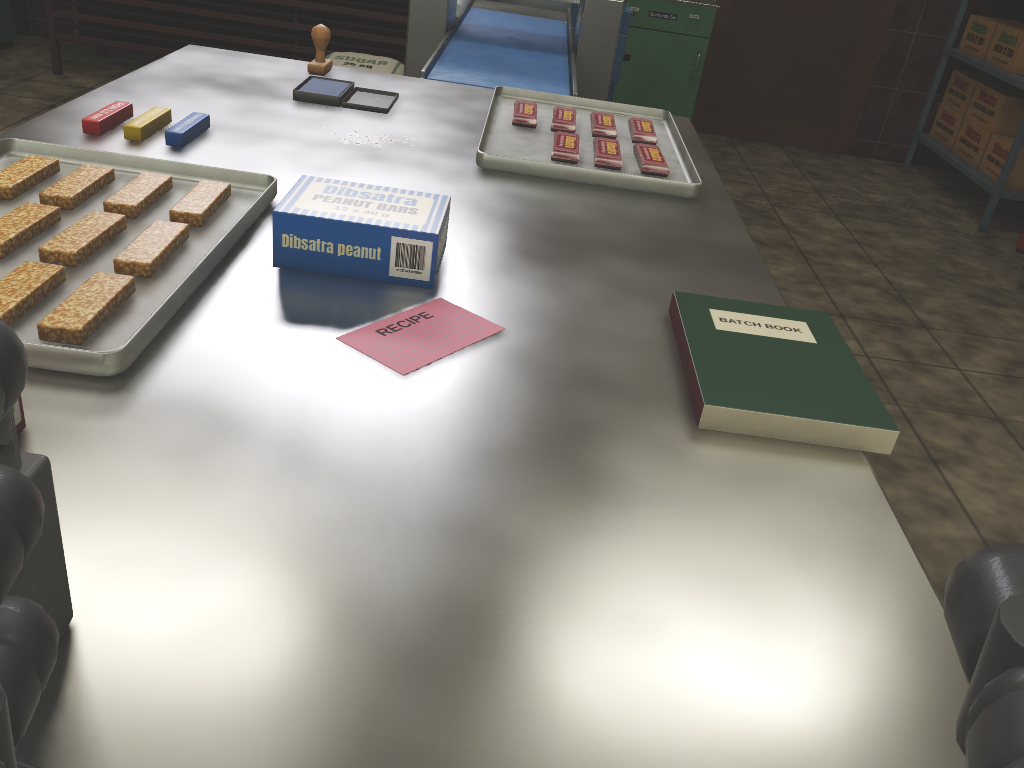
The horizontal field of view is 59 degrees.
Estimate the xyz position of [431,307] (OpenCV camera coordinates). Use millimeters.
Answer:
(-71, -68, 798)

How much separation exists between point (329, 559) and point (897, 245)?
391.1 cm

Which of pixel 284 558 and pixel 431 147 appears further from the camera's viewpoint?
pixel 431 147

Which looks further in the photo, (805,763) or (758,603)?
(758,603)

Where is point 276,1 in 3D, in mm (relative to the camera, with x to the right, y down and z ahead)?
(-1116, -1813, 4269)

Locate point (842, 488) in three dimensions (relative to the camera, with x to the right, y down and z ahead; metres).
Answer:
(0.235, 0.074, 0.639)

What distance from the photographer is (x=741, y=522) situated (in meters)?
0.59

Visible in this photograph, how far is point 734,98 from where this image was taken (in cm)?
509.2

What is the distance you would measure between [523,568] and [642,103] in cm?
436.0

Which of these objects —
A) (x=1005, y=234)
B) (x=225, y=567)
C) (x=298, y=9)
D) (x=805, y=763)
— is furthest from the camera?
(x=298, y=9)

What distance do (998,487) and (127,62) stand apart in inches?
184.08

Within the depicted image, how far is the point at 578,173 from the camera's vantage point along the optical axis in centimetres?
117.3

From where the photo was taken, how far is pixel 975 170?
14.664ft

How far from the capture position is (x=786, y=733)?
1.456 feet

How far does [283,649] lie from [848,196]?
4.55 metres

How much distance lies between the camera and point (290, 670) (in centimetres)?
43.7

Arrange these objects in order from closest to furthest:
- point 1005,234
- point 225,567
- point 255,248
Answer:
point 225,567 < point 255,248 < point 1005,234

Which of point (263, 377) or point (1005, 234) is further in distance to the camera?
point (1005, 234)

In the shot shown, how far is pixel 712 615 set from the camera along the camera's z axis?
50.9cm

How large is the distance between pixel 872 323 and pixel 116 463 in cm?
298.8

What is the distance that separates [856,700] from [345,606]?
27.2 centimetres

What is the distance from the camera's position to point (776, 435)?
683 mm

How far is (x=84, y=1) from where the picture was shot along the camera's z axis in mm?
4648
